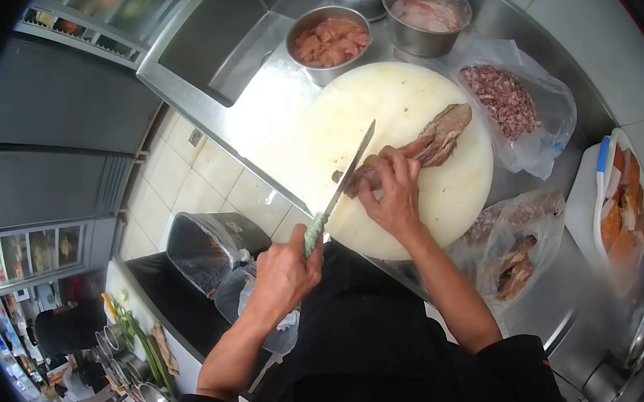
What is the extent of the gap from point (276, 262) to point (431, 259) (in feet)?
0.748

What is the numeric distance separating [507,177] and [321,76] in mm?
491

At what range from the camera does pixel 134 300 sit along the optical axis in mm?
614

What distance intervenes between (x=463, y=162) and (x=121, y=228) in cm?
221.6

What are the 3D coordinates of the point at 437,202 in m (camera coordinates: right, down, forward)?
(0.203, 0.001, 0.388)

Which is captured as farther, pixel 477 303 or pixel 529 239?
pixel 529 239

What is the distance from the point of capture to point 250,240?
112.0 centimetres

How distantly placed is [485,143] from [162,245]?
6.348ft

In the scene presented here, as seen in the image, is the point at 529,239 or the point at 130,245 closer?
the point at 529,239

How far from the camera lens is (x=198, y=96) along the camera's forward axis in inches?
22.49

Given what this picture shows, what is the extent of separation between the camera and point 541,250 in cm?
39.2

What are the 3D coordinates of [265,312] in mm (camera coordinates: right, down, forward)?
(-73, 141, 273)

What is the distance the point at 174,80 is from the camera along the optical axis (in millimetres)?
580

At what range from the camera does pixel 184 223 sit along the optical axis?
3.439 ft

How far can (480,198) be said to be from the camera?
363 mm

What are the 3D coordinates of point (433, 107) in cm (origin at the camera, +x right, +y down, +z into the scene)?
(20.0, -17.1, 37.7)

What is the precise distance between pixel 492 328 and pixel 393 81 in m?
0.445

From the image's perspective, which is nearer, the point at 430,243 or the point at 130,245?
the point at 430,243

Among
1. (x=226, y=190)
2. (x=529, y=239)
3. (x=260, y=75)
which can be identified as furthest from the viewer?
(x=226, y=190)

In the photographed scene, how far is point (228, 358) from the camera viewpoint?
25.8 centimetres

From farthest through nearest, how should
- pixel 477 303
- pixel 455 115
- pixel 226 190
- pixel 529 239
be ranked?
pixel 226 190, pixel 529 239, pixel 455 115, pixel 477 303

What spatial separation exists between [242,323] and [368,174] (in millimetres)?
299

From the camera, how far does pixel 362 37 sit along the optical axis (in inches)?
16.44
